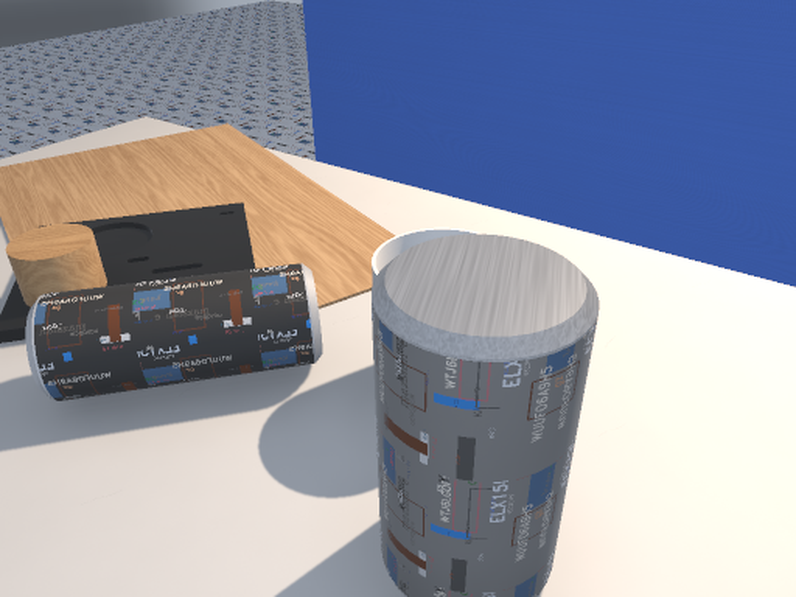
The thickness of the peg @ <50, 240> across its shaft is 4.7 cm.
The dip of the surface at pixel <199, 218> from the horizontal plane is 0 degrees.
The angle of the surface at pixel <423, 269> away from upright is 90 degrees.
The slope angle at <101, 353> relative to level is 70 degrees.
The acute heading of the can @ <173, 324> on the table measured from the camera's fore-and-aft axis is 77 degrees.
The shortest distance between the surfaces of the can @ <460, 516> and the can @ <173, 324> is 8.6 cm.
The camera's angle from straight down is 58 degrees.
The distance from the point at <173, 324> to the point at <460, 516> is 17.5 cm.
